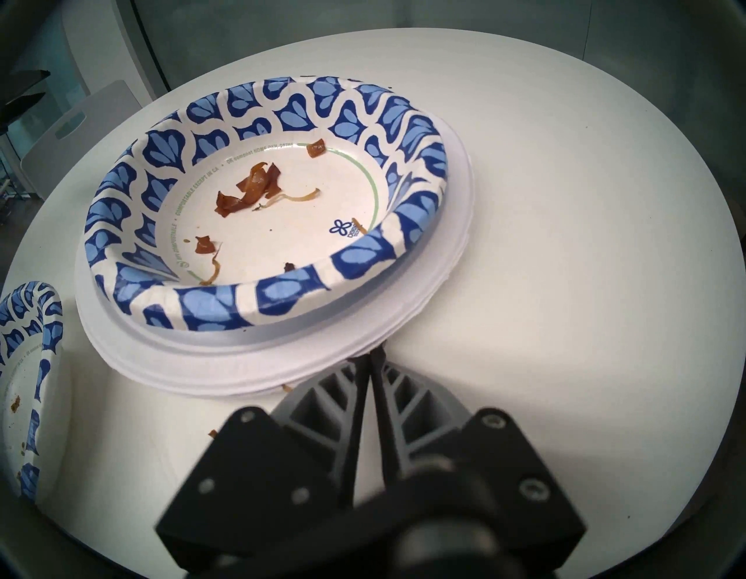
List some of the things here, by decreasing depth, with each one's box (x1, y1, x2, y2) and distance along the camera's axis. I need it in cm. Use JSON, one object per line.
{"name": "brown food scrap", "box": [306, 139, 326, 158], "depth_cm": 21.5}
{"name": "brown food scrap", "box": [236, 162, 268, 207], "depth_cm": 19.9}
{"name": "brown food scrap", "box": [265, 163, 282, 199], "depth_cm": 19.8}
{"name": "brown food scrap", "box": [214, 191, 248, 218], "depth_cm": 19.1}
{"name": "brown food scrap", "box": [195, 235, 216, 254], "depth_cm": 17.3}
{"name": "blue patterned paper bowl", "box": [84, 76, 447, 331], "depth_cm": 16.1}
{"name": "white paper plate", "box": [75, 118, 474, 396], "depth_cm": 10.7}

